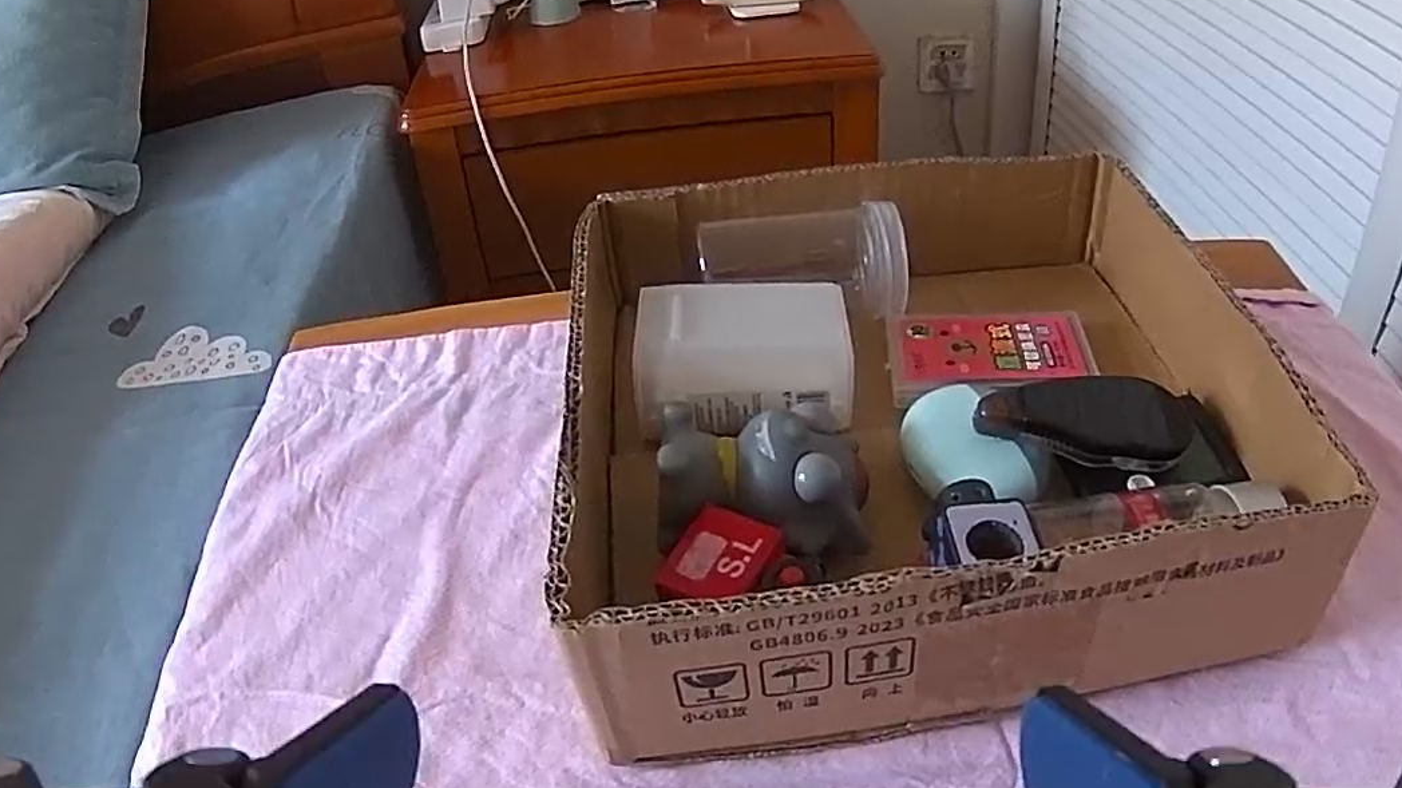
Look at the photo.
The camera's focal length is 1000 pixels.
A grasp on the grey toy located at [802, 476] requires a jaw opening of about 4.2 cm.
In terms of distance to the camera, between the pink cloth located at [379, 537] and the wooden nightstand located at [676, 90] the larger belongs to the wooden nightstand.
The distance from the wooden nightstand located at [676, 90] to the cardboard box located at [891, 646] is 76.0 cm.
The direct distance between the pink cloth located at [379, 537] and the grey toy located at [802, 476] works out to 18.2 cm.
